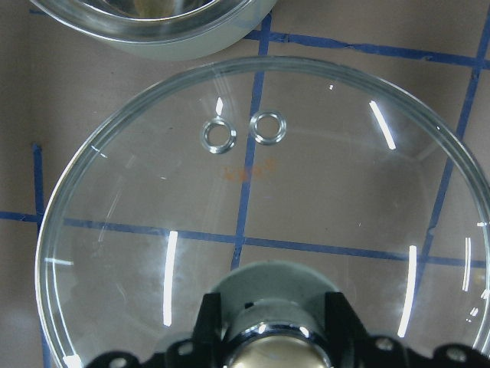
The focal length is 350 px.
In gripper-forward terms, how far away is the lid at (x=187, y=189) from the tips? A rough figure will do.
approx. 10 inches
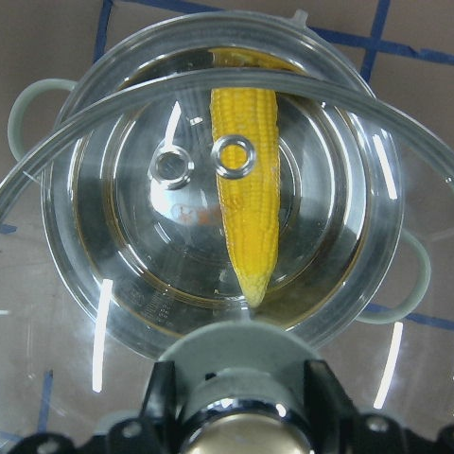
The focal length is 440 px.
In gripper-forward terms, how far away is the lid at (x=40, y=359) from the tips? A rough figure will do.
approx. 9 inches
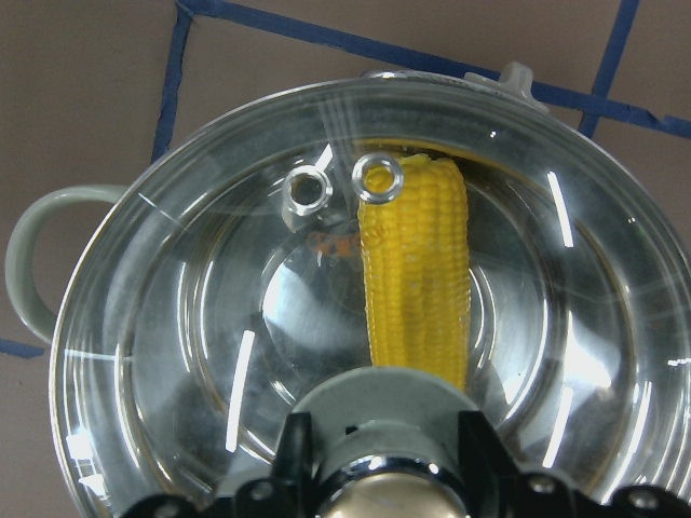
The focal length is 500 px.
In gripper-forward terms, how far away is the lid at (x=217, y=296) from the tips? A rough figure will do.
approx. 3 inches
